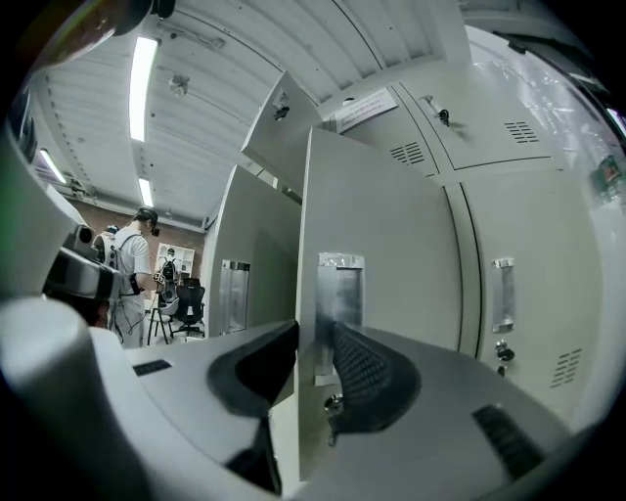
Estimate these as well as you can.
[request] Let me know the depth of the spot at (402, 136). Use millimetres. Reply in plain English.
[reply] 277 mm.
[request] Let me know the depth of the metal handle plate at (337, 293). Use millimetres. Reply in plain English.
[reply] 114 mm.
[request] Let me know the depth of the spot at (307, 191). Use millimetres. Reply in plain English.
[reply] 122 mm.
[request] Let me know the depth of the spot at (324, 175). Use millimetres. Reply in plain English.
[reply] 128 mm.
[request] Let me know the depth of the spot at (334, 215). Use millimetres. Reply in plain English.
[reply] 125 mm.
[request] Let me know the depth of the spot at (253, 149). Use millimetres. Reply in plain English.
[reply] 209 mm.
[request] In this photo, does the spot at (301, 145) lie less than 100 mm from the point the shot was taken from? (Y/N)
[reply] N.
